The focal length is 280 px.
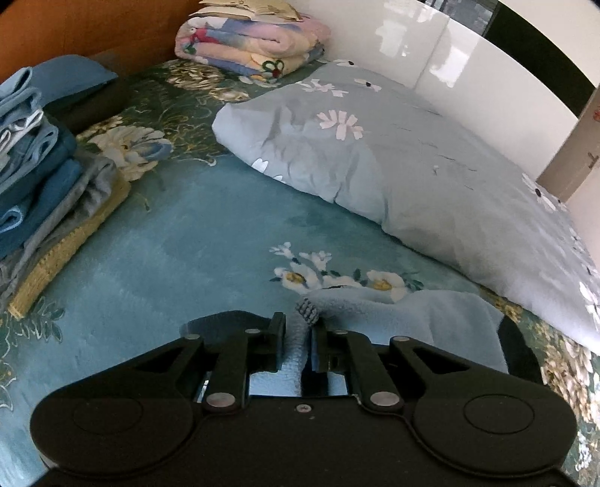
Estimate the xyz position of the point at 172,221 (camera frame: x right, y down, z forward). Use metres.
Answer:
(-0.191, -0.042, 0.371)

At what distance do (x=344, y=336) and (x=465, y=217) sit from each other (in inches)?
19.86

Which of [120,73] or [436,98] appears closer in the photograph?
[120,73]

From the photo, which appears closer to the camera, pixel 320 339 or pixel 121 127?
pixel 320 339

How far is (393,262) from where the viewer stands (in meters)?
0.44

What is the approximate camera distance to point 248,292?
0.34m

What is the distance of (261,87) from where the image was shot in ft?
2.47

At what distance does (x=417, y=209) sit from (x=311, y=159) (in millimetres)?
203

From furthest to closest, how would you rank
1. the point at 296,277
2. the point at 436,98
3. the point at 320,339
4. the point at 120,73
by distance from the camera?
the point at 436,98, the point at 120,73, the point at 296,277, the point at 320,339

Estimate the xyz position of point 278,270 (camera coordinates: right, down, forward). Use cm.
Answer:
(-3.6, 2.7, 37.5)

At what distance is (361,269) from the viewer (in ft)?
1.36

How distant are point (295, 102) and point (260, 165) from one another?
0.21 metres

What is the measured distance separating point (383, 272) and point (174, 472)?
41.4cm

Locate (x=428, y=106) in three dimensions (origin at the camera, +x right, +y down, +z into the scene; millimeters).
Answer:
(529, -622, 1011)

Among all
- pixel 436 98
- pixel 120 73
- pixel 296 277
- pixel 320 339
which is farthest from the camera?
pixel 436 98

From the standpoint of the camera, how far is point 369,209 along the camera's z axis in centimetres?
46.1

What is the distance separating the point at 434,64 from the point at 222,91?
122.6cm

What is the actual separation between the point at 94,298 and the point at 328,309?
299mm

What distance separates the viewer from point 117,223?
33.8 centimetres

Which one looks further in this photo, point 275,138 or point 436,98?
point 436,98

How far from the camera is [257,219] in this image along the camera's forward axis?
420 millimetres

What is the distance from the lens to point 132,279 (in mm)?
298

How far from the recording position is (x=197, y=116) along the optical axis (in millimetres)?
563
